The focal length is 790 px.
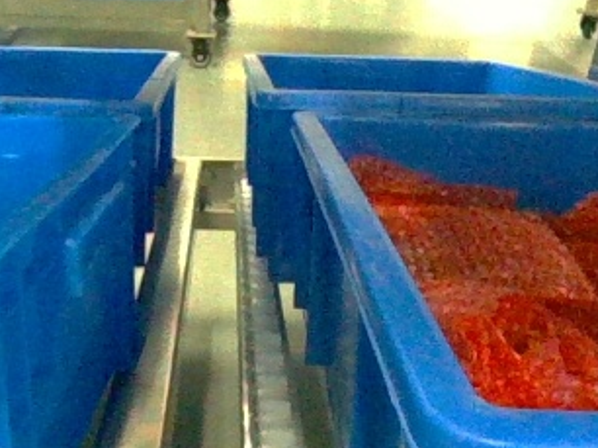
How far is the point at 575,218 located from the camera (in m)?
0.595

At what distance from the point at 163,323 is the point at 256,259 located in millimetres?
173

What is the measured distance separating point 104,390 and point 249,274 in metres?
0.258

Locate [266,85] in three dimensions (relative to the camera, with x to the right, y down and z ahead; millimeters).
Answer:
(-32, -124, 722)

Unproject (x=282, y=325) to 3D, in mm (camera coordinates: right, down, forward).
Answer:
(-14, 81, 624)

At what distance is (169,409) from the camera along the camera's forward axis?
48.1 cm

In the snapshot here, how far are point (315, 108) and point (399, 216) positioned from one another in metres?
0.130

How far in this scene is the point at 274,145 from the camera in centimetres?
68.6

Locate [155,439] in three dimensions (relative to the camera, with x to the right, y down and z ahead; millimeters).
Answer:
(-84, 126, 443)

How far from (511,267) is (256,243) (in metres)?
0.264

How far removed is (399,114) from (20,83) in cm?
59.8

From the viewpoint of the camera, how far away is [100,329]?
45.1 centimetres

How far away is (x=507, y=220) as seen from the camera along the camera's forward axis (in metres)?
0.592

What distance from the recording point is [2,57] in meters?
1.033

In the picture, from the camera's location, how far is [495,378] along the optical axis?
361mm

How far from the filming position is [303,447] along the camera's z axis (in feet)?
1.532

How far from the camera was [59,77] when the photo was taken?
104.8 centimetres
